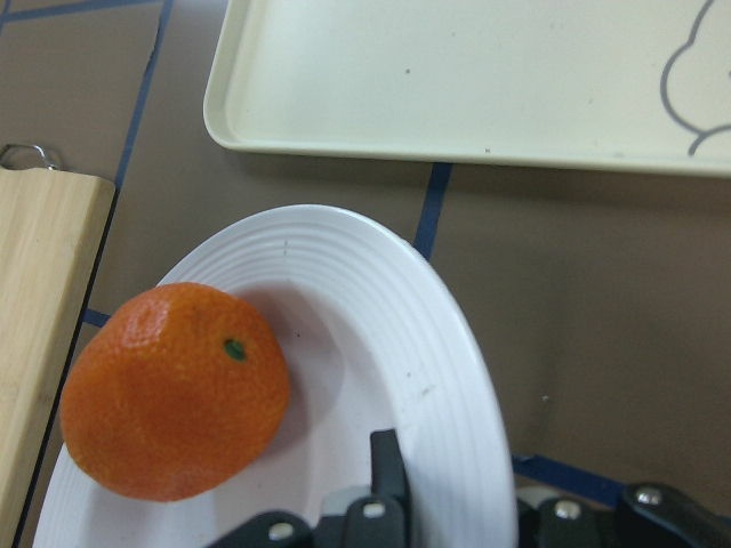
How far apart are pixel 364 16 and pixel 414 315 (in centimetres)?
21.6

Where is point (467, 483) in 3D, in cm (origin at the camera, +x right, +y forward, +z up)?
(2.2, 12.2, -4.9)

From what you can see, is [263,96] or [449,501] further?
[263,96]

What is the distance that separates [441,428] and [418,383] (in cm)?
1.3

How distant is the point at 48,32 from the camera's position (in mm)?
461

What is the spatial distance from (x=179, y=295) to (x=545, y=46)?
193 millimetres

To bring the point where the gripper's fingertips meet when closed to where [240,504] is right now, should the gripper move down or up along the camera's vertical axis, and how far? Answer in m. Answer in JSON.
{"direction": "down", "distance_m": 0.030}

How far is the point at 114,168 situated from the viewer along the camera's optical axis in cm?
37.9

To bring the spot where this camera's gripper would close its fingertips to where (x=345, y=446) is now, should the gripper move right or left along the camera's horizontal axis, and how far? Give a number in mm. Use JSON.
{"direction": "left", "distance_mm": 20}

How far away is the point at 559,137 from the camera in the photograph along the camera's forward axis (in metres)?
0.231

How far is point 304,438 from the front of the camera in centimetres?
19.6

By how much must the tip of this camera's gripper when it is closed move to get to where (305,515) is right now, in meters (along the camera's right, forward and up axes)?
(-0.034, 0.026, -0.026)

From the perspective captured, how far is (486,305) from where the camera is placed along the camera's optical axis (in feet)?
0.773

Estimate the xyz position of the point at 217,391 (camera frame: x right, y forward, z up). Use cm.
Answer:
(-5.3, 18.0, -4.1)

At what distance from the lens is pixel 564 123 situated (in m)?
0.231

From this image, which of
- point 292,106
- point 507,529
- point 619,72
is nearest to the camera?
point 507,529

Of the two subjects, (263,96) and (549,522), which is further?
(263,96)

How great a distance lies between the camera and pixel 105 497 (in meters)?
0.215

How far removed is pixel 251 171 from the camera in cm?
31.6

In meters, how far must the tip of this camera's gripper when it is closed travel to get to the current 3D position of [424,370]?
0.040

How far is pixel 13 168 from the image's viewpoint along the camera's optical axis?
0.441 metres

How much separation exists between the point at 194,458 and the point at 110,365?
44mm

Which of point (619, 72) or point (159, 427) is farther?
point (619, 72)

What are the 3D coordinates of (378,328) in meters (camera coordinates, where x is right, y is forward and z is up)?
(0.002, 0.152, -0.017)

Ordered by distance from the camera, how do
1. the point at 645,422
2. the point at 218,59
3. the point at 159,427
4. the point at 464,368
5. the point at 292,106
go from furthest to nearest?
the point at 218,59 > the point at 292,106 > the point at 645,422 > the point at 159,427 > the point at 464,368

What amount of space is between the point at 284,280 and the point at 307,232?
0.061 feet

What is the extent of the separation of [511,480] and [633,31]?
7.88 inches
